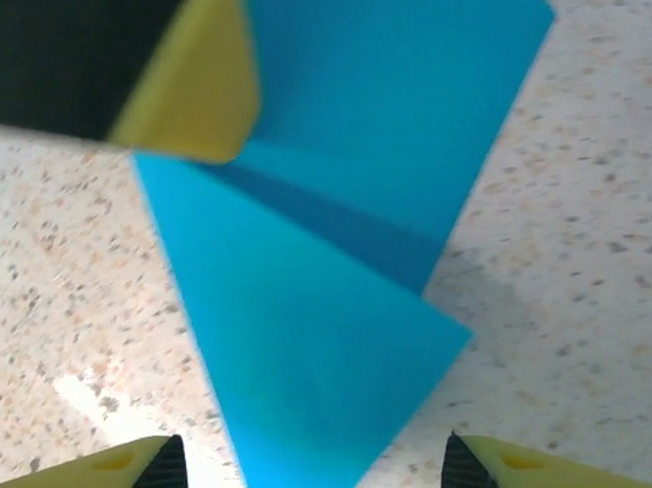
Out of the surface at <95, 440> and the surface at <49, 58>, which is closer in?
Answer:
The surface at <49, 58>.
Camera distance of the surface at <531, 92>? (in centimeters)
Answer:
17.0 cm.
Which of the surface at <362, 38> and the surface at <191, 136> is at the front, depth-wise?
Answer:
The surface at <191, 136>.
